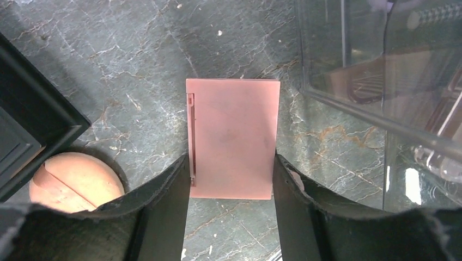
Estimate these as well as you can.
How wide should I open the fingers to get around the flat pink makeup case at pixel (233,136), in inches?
2.0
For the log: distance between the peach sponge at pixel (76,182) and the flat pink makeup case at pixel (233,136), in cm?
10.1
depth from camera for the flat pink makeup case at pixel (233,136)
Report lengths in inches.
5.3
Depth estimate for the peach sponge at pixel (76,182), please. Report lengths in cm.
14.3
